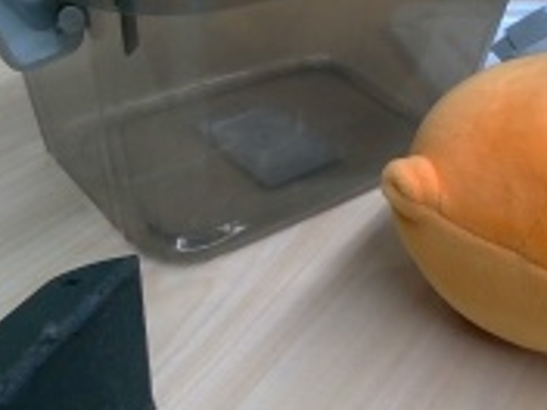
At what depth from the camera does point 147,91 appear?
238 mm

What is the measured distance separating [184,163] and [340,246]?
0.284ft

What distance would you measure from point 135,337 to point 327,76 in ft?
0.64

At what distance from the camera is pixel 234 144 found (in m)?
0.27

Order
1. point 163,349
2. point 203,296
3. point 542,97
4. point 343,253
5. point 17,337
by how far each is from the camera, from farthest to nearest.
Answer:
point 343,253, point 203,296, point 163,349, point 542,97, point 17,337

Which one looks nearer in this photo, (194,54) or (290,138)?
(194,54)

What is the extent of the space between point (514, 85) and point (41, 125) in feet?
0.73

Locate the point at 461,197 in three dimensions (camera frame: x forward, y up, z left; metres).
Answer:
(0.223, 0.003, -0.064)

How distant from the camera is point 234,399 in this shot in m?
0.24

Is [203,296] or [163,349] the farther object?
[203,296]

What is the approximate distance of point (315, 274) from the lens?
0.29 m

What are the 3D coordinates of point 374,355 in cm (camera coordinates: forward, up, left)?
(25.9, -5.9, -4.0)

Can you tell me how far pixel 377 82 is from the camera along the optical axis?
0.965 ft

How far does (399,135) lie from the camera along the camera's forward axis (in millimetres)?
329

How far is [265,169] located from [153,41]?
0.08 m

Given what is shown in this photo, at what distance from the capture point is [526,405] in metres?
0.24

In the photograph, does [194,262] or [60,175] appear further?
[60,175]

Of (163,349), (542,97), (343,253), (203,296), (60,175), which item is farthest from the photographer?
(60,175)

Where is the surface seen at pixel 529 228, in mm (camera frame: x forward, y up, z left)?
(211, -7, -83)

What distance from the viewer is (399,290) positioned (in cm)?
28.8

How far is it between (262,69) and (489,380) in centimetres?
14.6

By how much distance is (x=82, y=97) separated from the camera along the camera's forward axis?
0.27 meters

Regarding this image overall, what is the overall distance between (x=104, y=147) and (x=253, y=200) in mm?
63
